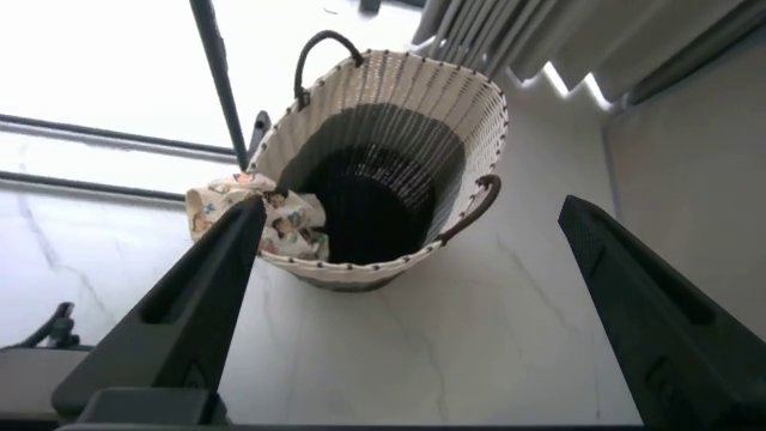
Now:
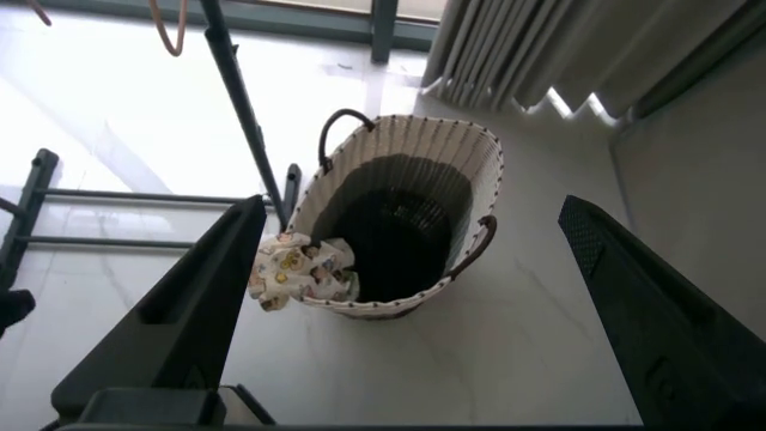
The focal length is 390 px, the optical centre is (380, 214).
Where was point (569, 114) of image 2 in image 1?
[564, 92]
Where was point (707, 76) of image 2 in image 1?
[714, 61]
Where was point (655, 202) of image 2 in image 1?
[644, 191]
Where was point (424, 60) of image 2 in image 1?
[418, 14]
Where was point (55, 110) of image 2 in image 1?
out of view
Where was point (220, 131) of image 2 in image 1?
[179, 65]
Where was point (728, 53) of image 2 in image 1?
[737, 38]
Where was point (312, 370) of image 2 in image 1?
[267, 344]
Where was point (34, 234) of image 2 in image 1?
out of view
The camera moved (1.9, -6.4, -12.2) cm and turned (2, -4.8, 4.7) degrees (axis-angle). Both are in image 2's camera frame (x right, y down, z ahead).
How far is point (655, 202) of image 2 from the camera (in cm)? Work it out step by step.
Match in image 1: (644, 191)
Lens distortion: small
Corrected for the turn = (644, 191) rotated by (-2, 4.8, -4.7) degrees = (691, 179)
Disparity in x = 691 - 655 = 36 px
Pixels from centre = 691 - 380 = 311 px
Depth = (focal length · move right - pixels from centre · move ahead) / disparity = (390 · 1.9 - 311 · (-12.2)) / 36 = (741 - (-3794.2)) / 36 = 4535.2 / 36 = 126.0 cm
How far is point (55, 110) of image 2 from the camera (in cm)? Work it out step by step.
Match in image 1: out of view, so can't triangulate
Depth by eye ≈ 121.2 cm
